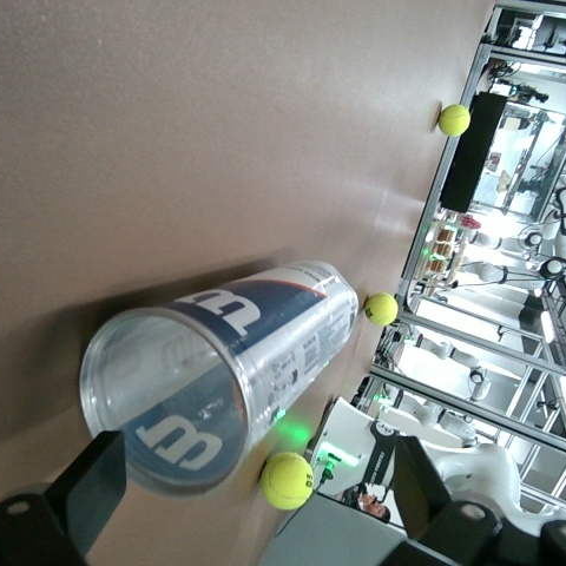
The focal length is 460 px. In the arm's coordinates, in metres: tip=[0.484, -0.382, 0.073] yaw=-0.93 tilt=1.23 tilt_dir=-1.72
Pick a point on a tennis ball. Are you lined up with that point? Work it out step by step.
Tennis ball: at (287, 480)
Spot straight below the gripper: (106, 385)
Offset right in the image ≈ 0.124 m
Offset up in the image ≈ -0.397 m
Image right, in the arm's axes = (cos(yaw), sin(yaw)) = (cos(-0.93), sin(-0.93)) = (0.598, -0.802)
Image up, in the arm's axes = (-sin(yaw), cos(yaw)) = (0.802, 0.598)
Move = offset right × image right + offset up × image up = 0.124 × (0.598, -0.802) + (-0.397) × (0.802, 0.598) = (-0.244, -0.337) m
Goal = tip + move = (0.484, -0.382) + (-0.244, -0.337) = (0.240, -0.719) m
Distance to move = √((-0.244)² + (-0.337)²) = 0.416 m
Lined up (within 0.02 m)? 0.416 ≥ 0.02, so no
